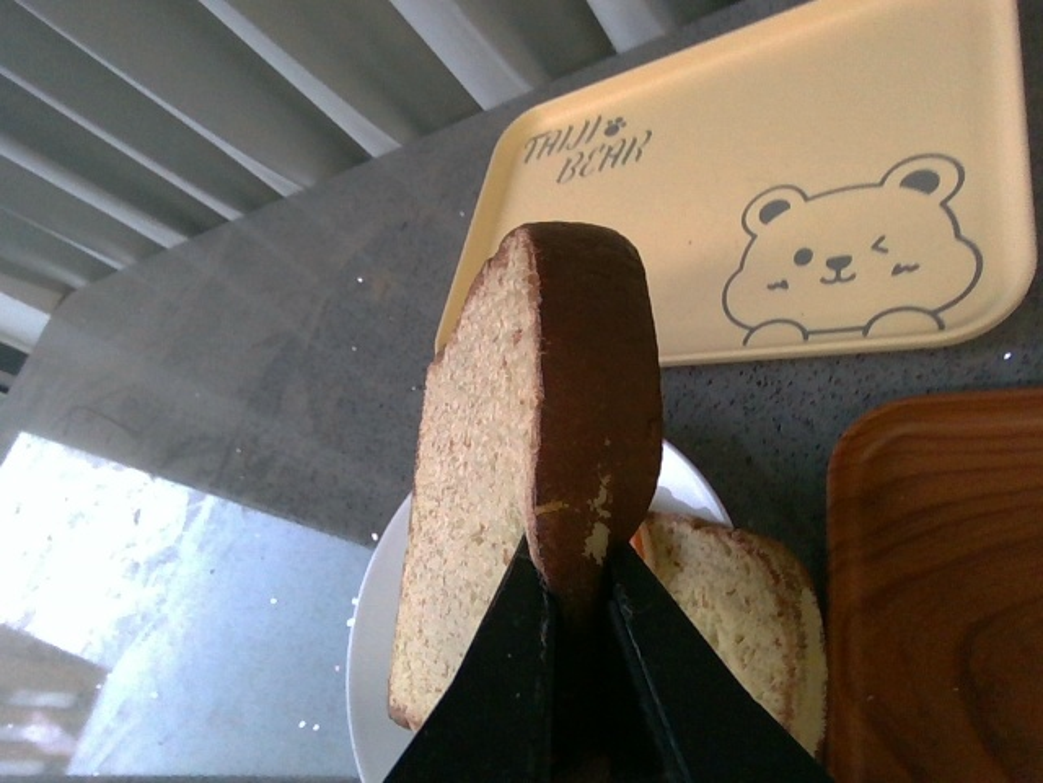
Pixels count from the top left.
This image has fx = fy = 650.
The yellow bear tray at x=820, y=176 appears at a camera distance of 313 mm.
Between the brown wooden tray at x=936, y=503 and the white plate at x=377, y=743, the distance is 246 mm.
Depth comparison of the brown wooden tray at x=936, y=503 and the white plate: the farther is the white plate.
